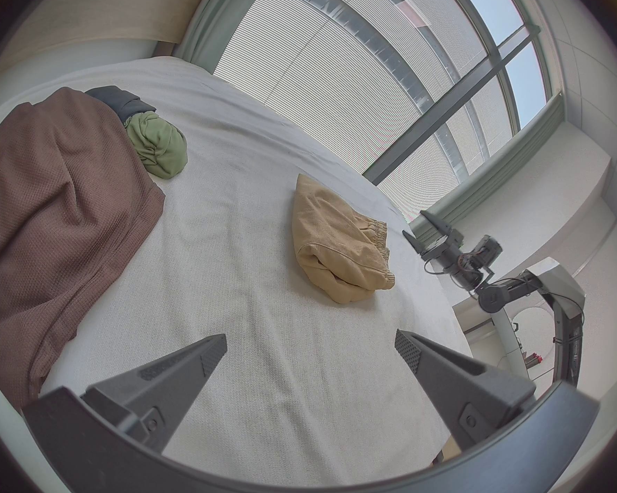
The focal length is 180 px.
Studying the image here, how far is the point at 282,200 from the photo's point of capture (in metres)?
0.354

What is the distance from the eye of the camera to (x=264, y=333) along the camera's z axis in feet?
0.606

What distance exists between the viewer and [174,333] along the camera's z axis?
128mm

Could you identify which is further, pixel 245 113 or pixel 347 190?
pixel 347 190

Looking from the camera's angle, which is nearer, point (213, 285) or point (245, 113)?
point (213, 285)

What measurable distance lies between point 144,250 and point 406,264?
757 mm

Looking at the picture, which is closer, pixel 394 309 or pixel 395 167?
pixel 394 309

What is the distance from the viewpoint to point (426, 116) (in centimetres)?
103.9

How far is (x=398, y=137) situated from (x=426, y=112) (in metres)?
0.320

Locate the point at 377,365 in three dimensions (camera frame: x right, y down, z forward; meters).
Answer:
(0.116, 0.200, 0.257)

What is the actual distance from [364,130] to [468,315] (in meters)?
2.409

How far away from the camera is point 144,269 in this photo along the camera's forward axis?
138 mm

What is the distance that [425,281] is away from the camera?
0.723m

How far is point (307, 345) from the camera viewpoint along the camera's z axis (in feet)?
0.684

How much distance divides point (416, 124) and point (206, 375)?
5.554 ft

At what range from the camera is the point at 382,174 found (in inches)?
52.36

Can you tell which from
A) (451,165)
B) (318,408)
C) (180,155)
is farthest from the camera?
(451,165)

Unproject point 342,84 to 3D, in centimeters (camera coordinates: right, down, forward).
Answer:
(21.5, -102.3, 89.0)

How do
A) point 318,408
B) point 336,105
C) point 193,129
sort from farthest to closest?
point 336,105
point 193,129
point 318,408

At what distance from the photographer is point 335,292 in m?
0.273

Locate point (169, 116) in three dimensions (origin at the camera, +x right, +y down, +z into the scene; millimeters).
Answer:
(-292, -274, 265)

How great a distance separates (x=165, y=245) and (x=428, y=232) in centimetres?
208.3

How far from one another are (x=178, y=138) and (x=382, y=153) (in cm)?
147.5
